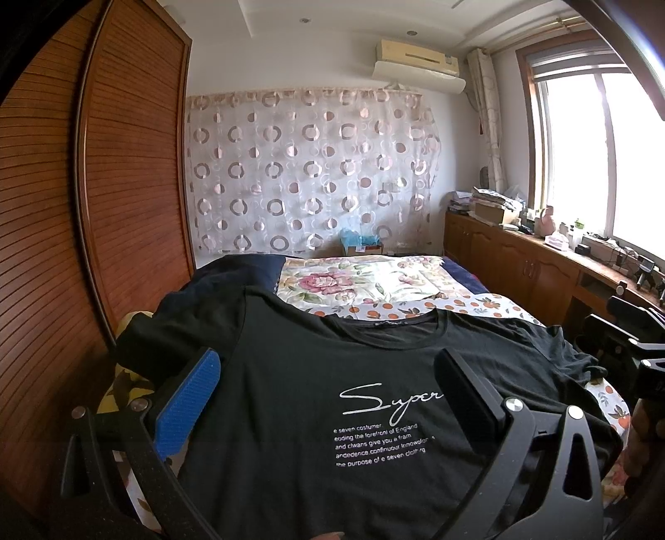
Q1. Can you measure the spot at pixel (225, 487) to the spot at pixel (382, 330) (inches)? Just the number.
A1. 12.3

Q2. Which is closest to the camera between the spot at pixel (225, 487) and the spot at pixel (420, 168)?
A2. spot at pixel (225, 487)

Q3. Which has the lower depth value, the spot at pixel (117, 198) or the spot at pixel (349, 313)?
A3. spot at pixel (349, 313)

Q4. How far off is the spot at pixel (355, 262) from the spot at pixel (420, 168) (inches)? Just the number.
A4. 45.6

Q5. For this image, determine the depth of the spot at pixel (382, 330). Answer in inches. Just the number.
A5. 15.4

